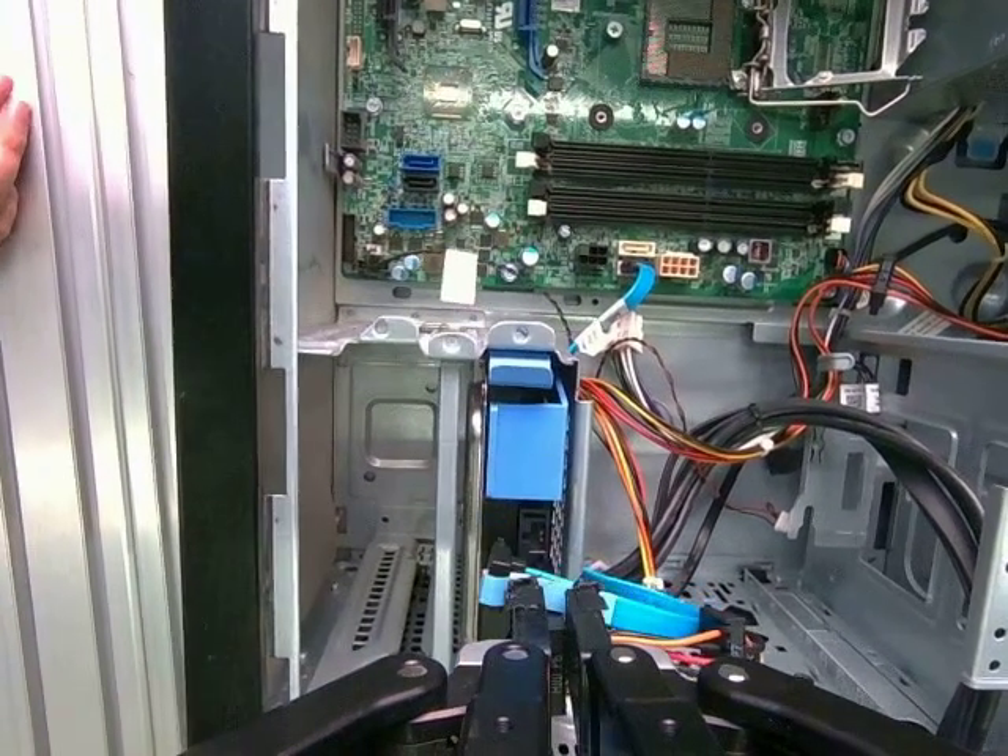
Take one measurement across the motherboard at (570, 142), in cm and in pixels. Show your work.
Physical size: about 24.8 cm
Edge pixels: (340, 133), (852, 154)
Size in pixels = sqrt((852 - 340)^2 + (154 - 133)^2) = 512 px
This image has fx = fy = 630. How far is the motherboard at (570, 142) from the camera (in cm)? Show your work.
Depth = focal length * physical size / size in pixels = 630 * 24.8 / 512 = 30.5 cm
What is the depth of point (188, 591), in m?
0.154
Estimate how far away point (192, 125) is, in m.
0.138
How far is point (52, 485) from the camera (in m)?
0.329
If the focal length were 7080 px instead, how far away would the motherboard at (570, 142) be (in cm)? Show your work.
Depth = focal length * physical size / size in pixels = 7080 * 24.8 / 512 = 342.9 cm
